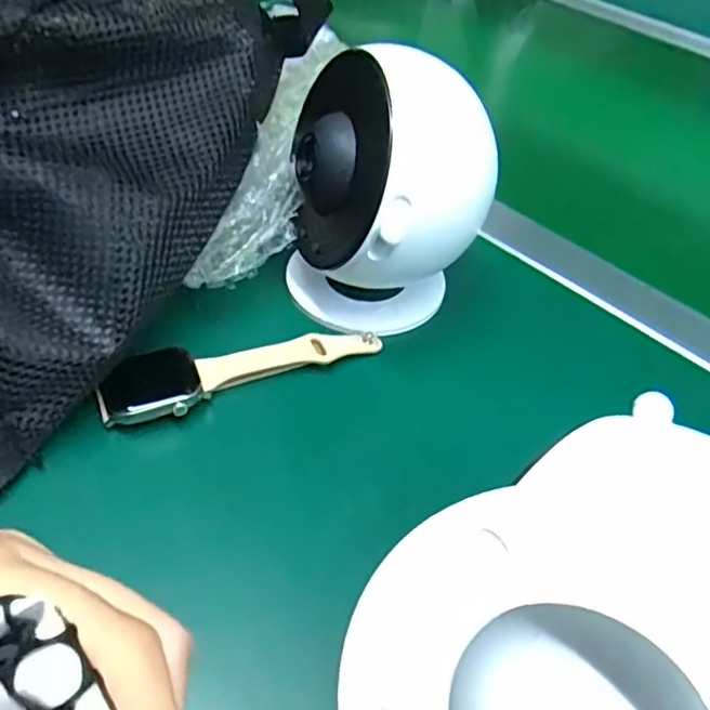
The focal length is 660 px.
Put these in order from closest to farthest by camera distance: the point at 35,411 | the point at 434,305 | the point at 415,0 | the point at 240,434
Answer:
the point at 35,411
the point at 240,434
the point at 434,305
the point at 415,0

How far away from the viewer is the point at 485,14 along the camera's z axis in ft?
2.81

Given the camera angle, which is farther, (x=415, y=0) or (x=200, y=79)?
(x=415, y=0)

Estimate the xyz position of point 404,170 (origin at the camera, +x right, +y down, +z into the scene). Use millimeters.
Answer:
(20, -75, 269)

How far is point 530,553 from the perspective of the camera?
119mm

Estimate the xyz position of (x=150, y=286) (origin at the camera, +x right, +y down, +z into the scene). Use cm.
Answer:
(-8.4, -2.8, 27.4)

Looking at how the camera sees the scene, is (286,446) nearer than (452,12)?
Yes

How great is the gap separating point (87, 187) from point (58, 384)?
76 mm

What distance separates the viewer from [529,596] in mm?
117

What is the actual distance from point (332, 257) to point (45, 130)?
5.19 inches

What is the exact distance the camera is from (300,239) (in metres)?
0.33

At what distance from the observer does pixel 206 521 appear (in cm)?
30.8

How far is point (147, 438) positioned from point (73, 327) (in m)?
0.06

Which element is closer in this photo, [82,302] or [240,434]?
[82,302]

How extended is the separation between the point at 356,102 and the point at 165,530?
210 millimetres

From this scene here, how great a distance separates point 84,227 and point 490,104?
0.82m

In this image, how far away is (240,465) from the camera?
31.0 centimetres

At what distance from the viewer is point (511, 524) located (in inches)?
4.73

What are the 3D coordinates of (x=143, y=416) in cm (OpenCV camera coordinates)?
(-8.9, 2.6, 28.1)

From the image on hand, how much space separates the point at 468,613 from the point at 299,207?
0.23 metres

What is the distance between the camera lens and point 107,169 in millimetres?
264

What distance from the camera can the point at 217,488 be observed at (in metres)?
0.31

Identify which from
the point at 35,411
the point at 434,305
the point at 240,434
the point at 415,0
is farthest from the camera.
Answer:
the point at 415,0
